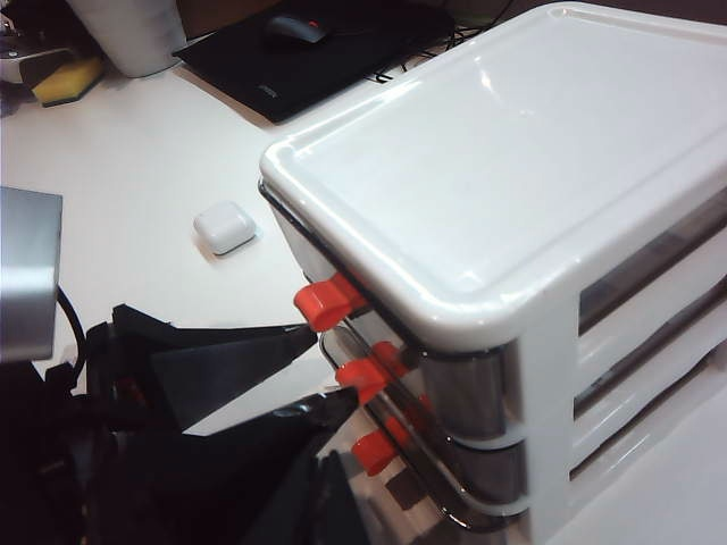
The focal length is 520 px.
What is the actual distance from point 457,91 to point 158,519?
0.188 m

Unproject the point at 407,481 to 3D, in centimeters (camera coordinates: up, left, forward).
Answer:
(-10.7, -1.9, 26.2)

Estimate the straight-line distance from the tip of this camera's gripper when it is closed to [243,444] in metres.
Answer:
0.086

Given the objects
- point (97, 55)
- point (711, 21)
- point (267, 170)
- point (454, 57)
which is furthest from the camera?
point (97, 55)

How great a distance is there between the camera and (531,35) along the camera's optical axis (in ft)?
0.774

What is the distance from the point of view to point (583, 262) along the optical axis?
130 millimetres

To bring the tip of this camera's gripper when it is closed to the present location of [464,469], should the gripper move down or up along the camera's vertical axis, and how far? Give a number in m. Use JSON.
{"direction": "down", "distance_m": 0.032}

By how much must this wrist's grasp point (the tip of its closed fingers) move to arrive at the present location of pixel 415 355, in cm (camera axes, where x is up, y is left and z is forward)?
(1.4, -2.1, 4.2)

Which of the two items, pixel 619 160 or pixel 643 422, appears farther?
pixel 643 422

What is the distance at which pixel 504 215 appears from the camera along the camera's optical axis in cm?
15.0

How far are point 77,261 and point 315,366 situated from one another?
0.932 ft

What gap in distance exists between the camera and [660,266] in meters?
0.172

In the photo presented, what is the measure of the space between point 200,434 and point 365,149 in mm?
210

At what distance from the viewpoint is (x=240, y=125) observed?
61.3 cm

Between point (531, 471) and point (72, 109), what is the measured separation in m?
0.853

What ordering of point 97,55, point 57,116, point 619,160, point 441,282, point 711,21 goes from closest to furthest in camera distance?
point 441,282
point 619,160
point 711,21
point 57,116
point 97,55

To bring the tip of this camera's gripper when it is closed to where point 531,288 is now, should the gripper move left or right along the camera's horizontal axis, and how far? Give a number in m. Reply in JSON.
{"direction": "right", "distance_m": 0.048}

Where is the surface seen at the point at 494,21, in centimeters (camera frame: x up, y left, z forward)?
(29.3, -14.6, 60.9)

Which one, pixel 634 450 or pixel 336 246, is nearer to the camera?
pixel 336 246

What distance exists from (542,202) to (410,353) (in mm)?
58

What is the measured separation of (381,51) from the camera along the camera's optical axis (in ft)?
2.041

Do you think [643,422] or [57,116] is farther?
[57,116]

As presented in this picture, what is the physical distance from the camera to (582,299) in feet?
0.521

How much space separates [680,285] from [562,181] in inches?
2.30

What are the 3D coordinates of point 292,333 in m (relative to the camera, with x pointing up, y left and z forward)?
(-0.028, 0.035, 0.233)

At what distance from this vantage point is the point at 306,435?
7.16 inches

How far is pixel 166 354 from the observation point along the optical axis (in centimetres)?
21.5
